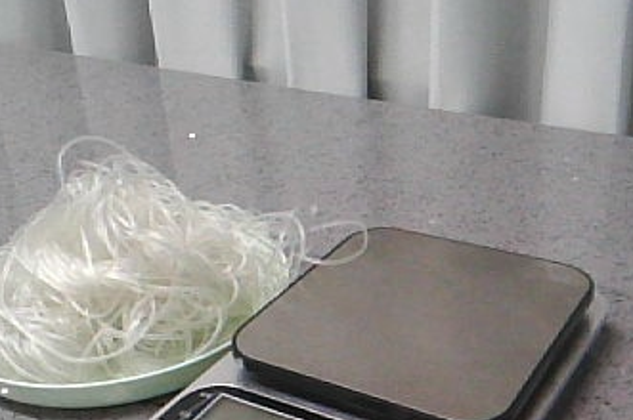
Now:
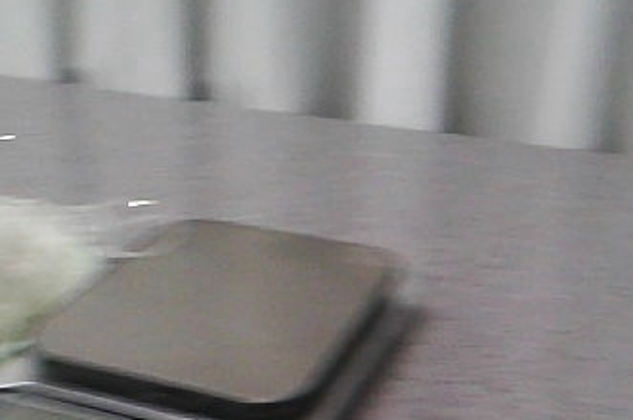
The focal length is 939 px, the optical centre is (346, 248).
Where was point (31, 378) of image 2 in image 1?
[236, 380]
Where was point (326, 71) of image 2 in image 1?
[505, 71]
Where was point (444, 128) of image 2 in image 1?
[627, 131]
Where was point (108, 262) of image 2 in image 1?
[300, 268]
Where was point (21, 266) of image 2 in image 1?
[228, 271]
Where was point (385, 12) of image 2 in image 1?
[571, 12]
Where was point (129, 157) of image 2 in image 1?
[311, 157]
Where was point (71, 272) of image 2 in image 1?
[267, 276]
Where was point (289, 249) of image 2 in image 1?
[482, 262]
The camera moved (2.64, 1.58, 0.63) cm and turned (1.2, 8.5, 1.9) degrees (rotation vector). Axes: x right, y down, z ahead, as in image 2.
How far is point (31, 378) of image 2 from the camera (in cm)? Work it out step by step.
Match in image 1: (236, 380)
Lens distortion: small
Corrected for the turn = (236, 380) rotated by (-1.2, -8.5, -1.9) degrees = (96, 410)
Shift in x = 96 - 31 = 65 px
Pixels from centre = 96 - 346 = -250 px
Depth = (focal length * move right - pixels from centre * move ahead) / shift = (939 * 2.64 - (-250) * 0.63) / 65 = (2478.96 - (-157.5)) / 65 = 2636.46 / 65 = 40.6 cm
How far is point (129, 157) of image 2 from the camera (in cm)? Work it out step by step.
Match in image 1: (311, 157)
Lens distortion: small
Corrected for the turn = (311, 157) rotated by (-1.2, -8.5, -1.9) degrees = (167, 179)
Shift in x = 167 - 129 = 38 px
Pixels from centre = 167 - 346 = -179 px
Depth = (focal length * move right - pixels from centre * move ahead) / shift = (939 * 2.64 - (-179) * 0.63) / 38 = (2478.96 - (-112.77)) / 38 = 2591.73 / 38 = 68.2 cm
